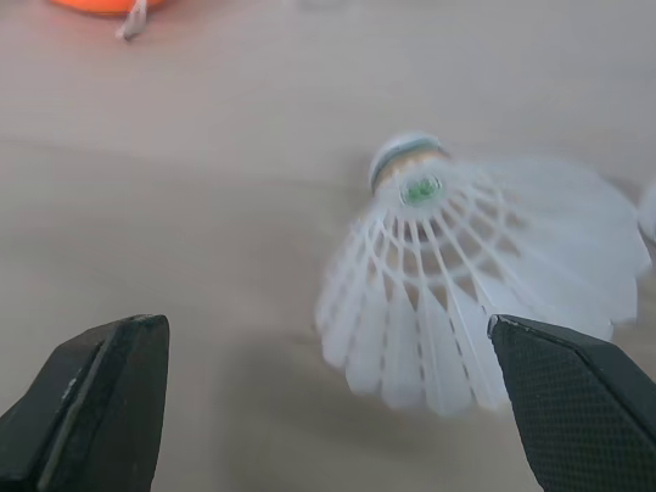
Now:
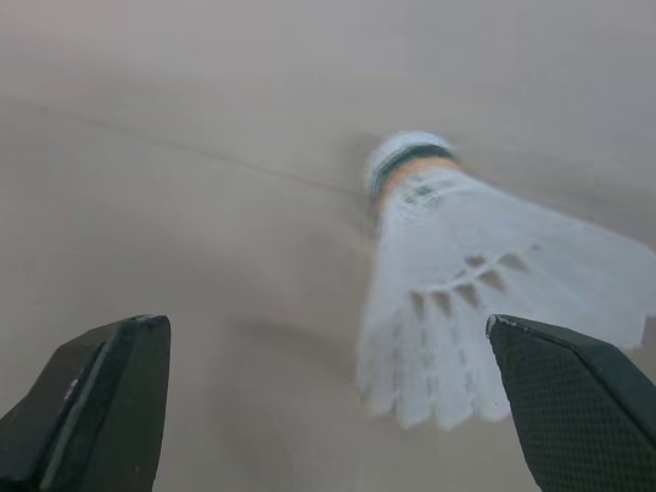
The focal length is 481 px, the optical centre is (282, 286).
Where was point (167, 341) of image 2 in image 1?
on the gripper
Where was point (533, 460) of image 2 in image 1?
on the gripper
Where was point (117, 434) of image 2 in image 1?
on the gripper
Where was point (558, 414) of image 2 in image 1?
on the gripper
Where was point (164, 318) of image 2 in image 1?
on the gripper
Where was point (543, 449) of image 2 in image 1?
on the gripper
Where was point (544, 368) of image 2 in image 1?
on the gripper
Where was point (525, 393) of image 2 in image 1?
on the gripper
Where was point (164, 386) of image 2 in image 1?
on the gripper
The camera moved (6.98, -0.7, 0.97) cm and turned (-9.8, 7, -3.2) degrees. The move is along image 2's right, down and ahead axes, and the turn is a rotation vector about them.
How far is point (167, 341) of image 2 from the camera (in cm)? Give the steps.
In image 1: it moves with the camera, so can't triangulate
Depth by eye ~ 8.8 cm
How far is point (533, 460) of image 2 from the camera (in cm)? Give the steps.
In image 1: it moves with the camera, so can't triangulate
Depth by eye ~ 8.2 cm
